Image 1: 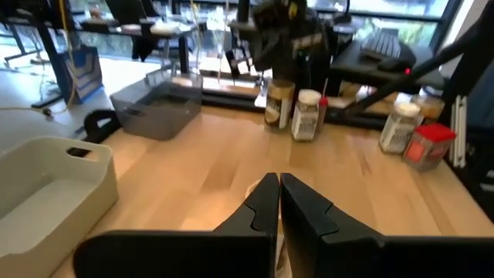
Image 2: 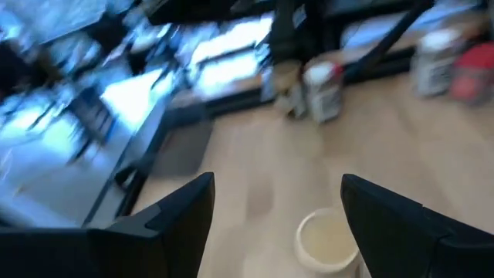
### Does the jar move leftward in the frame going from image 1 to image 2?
yes

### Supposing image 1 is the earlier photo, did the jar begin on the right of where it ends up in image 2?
yes

